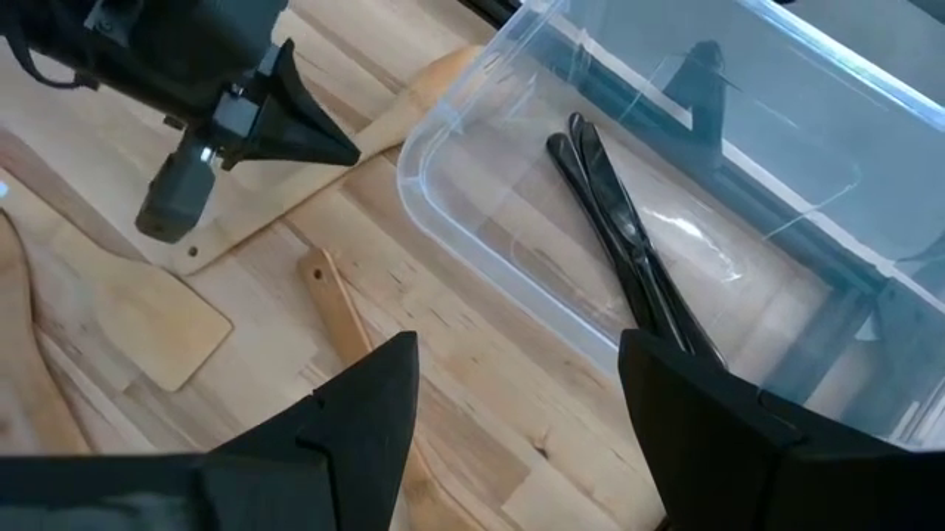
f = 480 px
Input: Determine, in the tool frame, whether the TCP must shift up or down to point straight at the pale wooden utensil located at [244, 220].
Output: down
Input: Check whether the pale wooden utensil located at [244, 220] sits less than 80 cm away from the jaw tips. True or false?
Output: true
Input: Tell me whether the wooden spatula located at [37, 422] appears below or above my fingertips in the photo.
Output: below
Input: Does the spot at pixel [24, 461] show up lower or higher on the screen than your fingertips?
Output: lower
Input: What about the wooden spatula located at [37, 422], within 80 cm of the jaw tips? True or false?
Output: true
